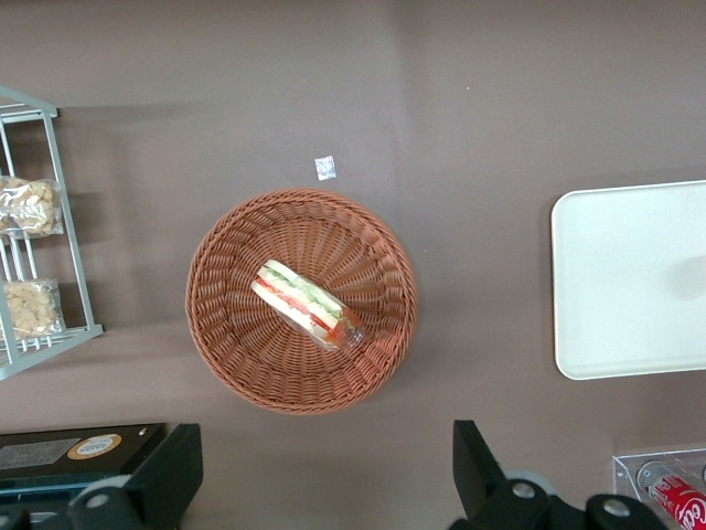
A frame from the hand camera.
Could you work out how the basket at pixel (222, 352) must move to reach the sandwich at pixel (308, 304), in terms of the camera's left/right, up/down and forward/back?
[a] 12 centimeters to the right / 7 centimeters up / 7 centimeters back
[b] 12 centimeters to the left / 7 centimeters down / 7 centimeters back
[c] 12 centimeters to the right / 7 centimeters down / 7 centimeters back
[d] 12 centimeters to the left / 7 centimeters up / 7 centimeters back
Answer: a
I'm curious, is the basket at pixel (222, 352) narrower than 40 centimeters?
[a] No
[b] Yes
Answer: b
